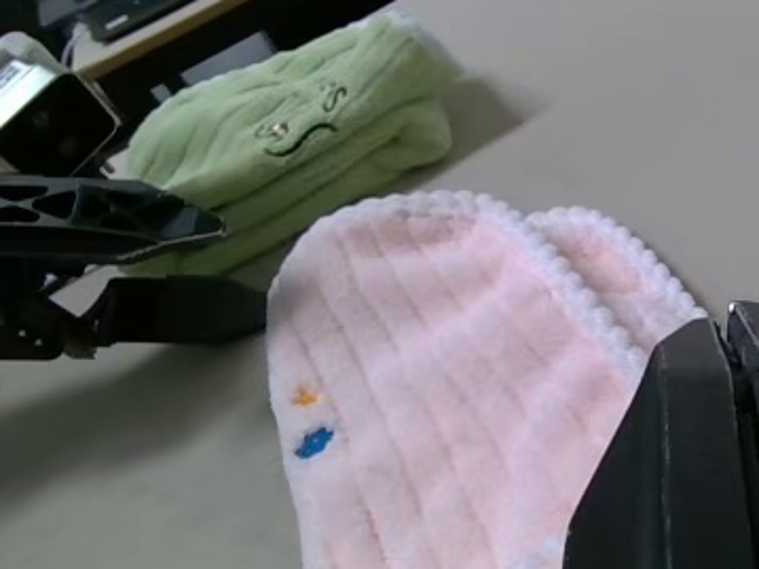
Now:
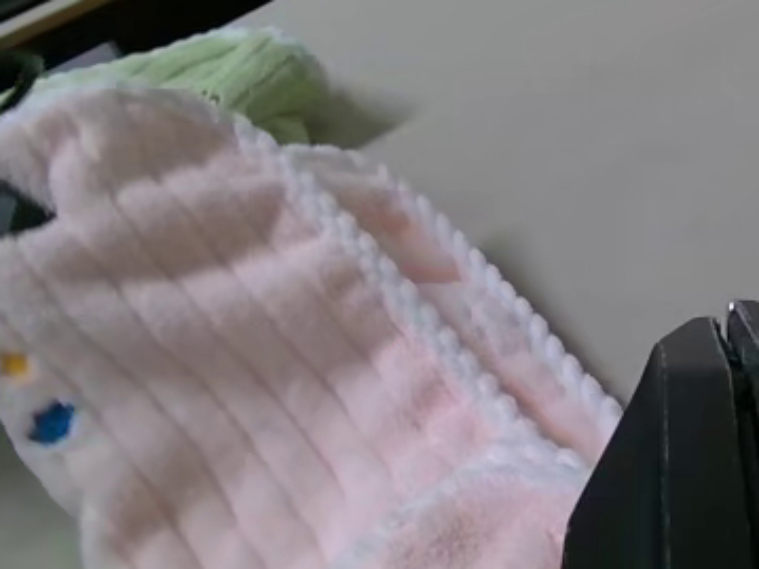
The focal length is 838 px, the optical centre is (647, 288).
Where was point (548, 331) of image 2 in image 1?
hidden
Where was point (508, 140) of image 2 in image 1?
[643, 136]
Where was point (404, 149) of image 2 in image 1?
[538, 142]
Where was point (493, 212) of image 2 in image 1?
[628, 212]
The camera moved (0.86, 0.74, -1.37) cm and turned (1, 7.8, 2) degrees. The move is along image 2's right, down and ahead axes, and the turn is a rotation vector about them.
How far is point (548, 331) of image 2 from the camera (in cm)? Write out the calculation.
Same point in image 1: hidden, so can't triangulate
Depth by eye: about 24.5 cm
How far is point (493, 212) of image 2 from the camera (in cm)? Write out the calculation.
Same point in image 1: (628, 212)
Lens distortion: small
Without the rotation = (628, 212) rotated by (-1, -7.8, -2) degrees = (510, 229)
Shift in x = 510 - 493 = 17 px
Pixels from centre = 510 - 647 = -137 px
Depth = (focal length * move right - pixels from centre * move ahead) / shift = (838 * 0.86 - (-137) * (-1.37)) / 17 = (720.68 - 187.69) / 17 = 532.99 / 17 = 31.4 cm
